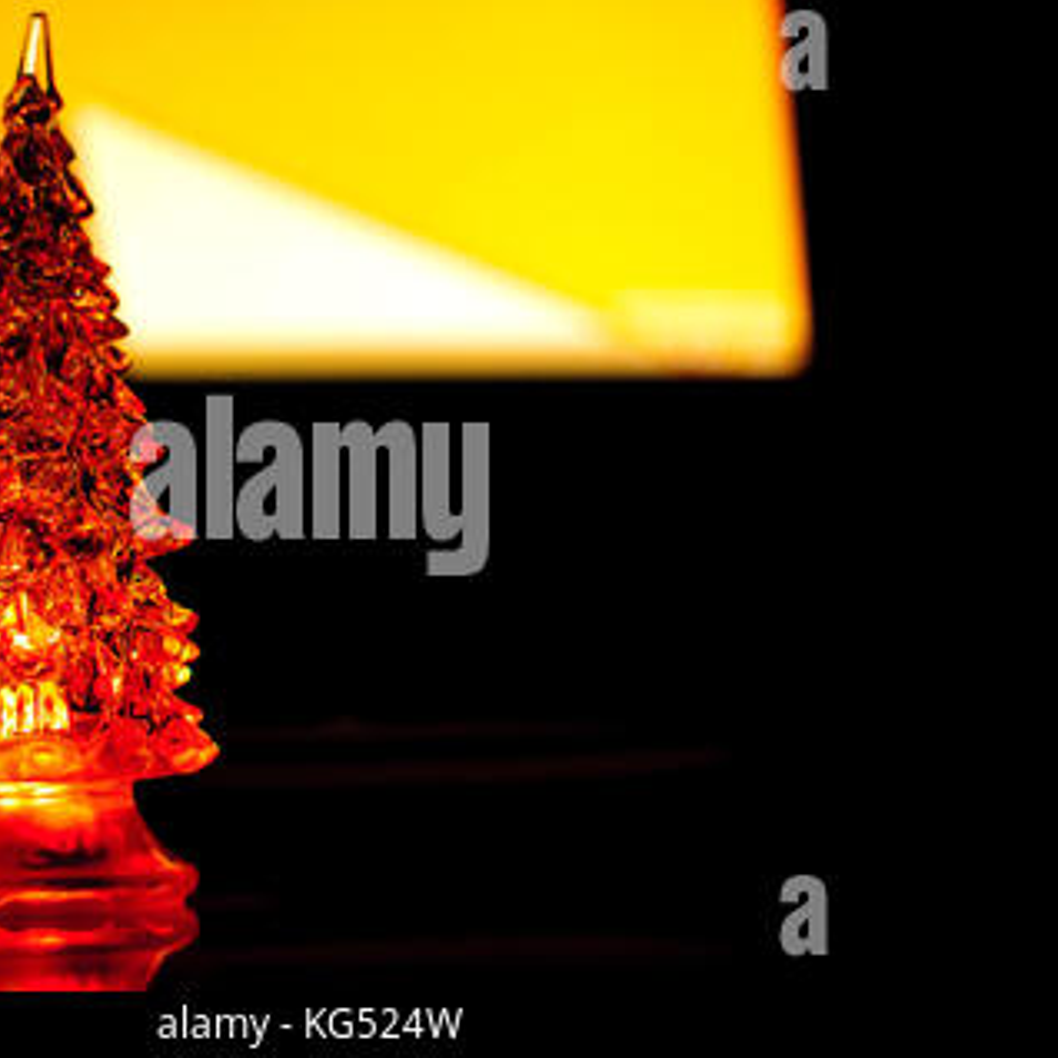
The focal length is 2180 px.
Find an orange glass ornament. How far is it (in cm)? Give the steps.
Location: (31, 613)
Edges: (24, 986), (38, 14)
Span in the image = sqrt((38 - 24)^2 + (986 - 14)^2) = 972 px
True span ≈ 13.0 cm
Depth = focal length * true span / span in the image = 2180 * 13.0 / 972 = 29.2 cm
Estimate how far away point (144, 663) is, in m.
0.296
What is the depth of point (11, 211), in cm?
29.9
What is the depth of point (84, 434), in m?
0.296
